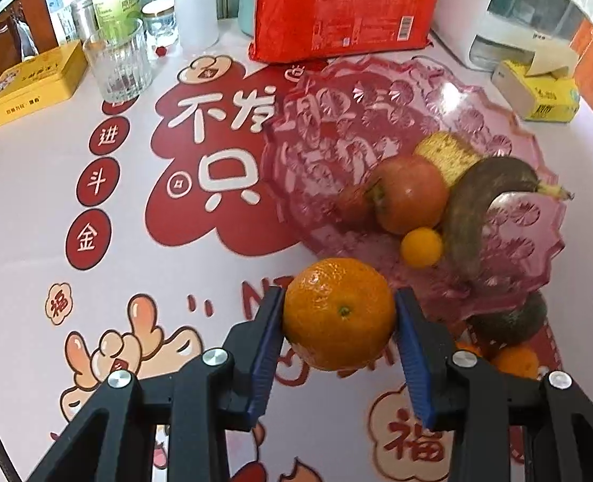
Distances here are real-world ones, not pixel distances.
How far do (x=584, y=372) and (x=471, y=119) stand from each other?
1.003 ft

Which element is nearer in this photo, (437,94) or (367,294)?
(367,294)

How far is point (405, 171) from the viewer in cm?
23.8

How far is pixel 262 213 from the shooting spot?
11.39 inches

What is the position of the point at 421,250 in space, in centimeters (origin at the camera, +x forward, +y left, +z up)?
(22.9, -9.1, -0.8)

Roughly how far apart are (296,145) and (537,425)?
25.4 centimetres

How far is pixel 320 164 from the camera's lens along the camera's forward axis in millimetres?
284

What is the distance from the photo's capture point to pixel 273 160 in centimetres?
22.9

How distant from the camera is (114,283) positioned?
0.827ft

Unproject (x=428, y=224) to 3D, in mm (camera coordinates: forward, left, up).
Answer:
(240, -102, 12)

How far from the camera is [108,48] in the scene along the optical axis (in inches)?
11.41

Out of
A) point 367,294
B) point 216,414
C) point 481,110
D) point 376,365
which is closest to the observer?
point 216,414

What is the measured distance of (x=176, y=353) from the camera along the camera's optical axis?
23.1cm

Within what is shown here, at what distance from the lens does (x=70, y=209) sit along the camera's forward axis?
282 mm

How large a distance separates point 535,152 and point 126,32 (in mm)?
553

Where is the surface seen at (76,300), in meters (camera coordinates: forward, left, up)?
(0.242, 0.197, -0.056)

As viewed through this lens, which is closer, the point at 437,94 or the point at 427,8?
the point at 437,94

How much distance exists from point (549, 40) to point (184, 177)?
53.2 cm

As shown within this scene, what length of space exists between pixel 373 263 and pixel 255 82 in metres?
0.279

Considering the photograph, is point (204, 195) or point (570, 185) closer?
point (204, 195)

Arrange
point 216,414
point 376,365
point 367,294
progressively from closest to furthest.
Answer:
point 216,414
point 367,294
point 376,365

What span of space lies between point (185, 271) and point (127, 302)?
0.059 meters

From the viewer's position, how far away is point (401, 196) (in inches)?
9.33
